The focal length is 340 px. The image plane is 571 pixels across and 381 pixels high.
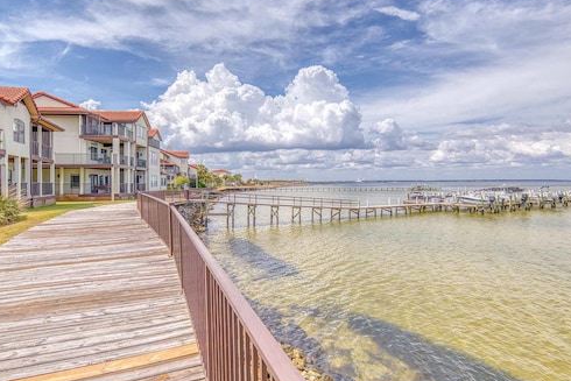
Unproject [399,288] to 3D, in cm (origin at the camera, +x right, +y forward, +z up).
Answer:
(422, 1260, -361)

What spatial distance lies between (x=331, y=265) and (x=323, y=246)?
5.02 meters

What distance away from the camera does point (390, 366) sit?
25.5 ft

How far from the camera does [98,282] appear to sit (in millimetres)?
6323

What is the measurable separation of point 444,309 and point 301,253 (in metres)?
9.66

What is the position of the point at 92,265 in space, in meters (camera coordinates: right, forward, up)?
(-4.08, 7.48, -1.57)

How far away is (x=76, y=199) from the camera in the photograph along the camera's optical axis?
32.3m

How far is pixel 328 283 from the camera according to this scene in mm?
13443

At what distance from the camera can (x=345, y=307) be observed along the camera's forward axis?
11.0 m

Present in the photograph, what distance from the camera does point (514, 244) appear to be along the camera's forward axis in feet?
70.8

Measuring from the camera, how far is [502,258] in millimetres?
17616

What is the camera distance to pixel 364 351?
8.37m

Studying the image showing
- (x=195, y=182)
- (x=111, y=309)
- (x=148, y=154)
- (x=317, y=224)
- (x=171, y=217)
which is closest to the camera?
(x=111, y=309)

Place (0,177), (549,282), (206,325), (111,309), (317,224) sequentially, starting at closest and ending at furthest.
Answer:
(206,325), (111,309), (549,282), (0,177), (317,224)

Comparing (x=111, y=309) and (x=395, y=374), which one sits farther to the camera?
(x=395, y=374)

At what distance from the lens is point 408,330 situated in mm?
9393

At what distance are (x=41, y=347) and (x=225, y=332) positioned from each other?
10.00 feet

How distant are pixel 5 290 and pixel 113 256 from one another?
7.42ft

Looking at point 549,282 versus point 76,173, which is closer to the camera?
point 549,282

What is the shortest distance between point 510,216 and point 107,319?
44759 millimetres

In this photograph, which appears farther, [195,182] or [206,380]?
[195,182]

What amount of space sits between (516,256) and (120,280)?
19.3 meters

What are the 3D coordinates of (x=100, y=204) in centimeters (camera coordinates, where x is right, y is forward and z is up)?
(-1363, 2585, -100)
